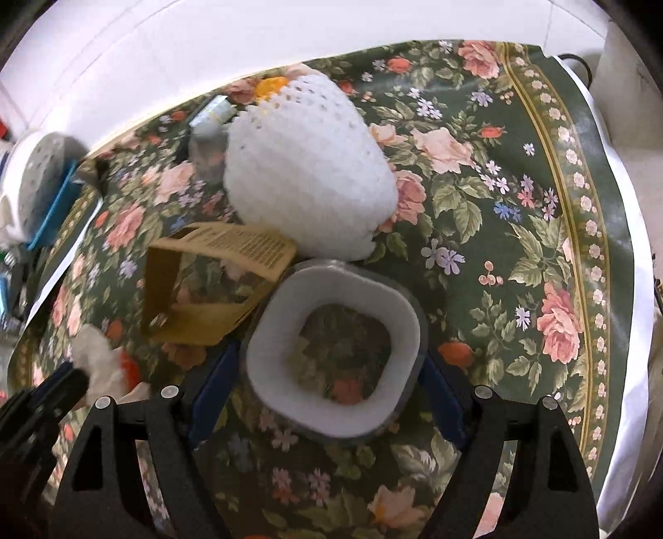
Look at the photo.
Input: How far away does point (462, 117) sit from the point where this was shot?
Output: Its depth is about 19.1 cm.
Input: I want the one farther from the camera, point (540, 320) or point (514, 209).
Output: Point (514, 209).
Input: Is it the case that point (303, 452) is closer to the camera than point (394, 95)? Answer yes or no.
Output: yes
Input: What's the depth to point (324, 360)?
Output: The depth is 14.0 cm.
Input: Distance of point (303, 452) relative to point (462, 117)?
Output: 30.7 cm
Input: From the camera, how far is point (265, 430)?
Output: 13.2 cm from the camera.
